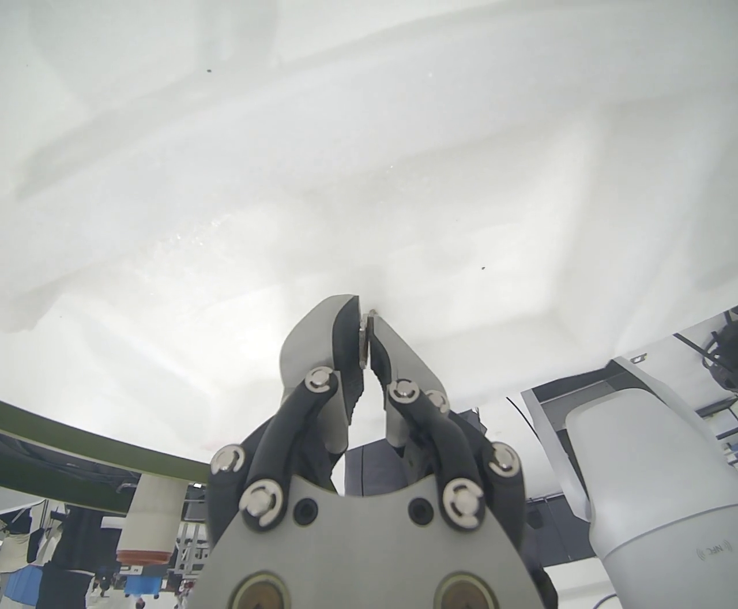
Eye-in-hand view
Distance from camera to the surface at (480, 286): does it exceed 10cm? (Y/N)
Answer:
Y
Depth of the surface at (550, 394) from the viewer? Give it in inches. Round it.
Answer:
24in
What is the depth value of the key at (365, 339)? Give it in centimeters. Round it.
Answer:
12cm
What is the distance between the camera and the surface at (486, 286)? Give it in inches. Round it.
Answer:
6in
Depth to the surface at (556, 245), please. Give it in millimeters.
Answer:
133mm
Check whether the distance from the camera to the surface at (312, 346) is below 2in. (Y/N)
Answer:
N
